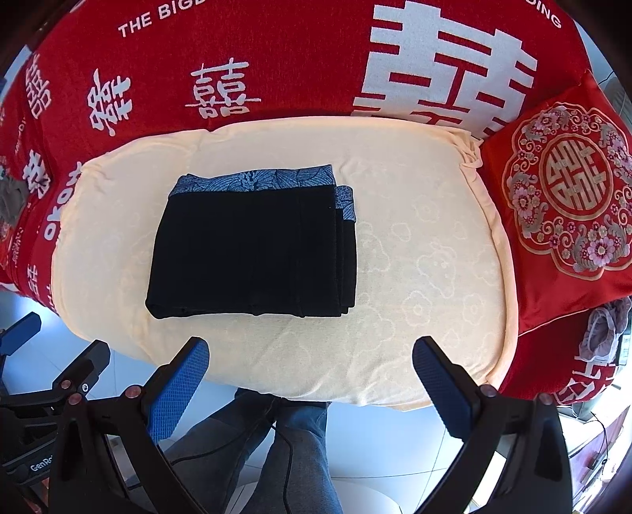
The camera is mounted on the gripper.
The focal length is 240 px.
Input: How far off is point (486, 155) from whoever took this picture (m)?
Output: Looks like 0.353 meters.
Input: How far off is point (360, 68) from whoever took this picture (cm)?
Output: It's 30.1 centimeters away.
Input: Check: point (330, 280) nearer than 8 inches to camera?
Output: nope
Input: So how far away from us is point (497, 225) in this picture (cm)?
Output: Roughly 32.3 centimeters from the viewpoint.
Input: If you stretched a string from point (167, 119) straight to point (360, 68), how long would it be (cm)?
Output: roughly 43.5 centimeters
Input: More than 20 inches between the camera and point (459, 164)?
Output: nope
